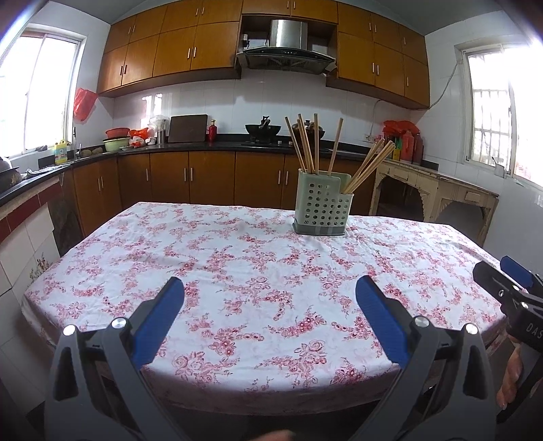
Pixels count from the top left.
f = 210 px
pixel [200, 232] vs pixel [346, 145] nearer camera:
pixel [200, 232]
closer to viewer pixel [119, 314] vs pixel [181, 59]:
pixel [119, 314]
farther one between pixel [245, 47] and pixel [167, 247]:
pixel [245, 47]
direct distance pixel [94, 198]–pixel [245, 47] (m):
2.0
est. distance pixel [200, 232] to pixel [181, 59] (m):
1.9
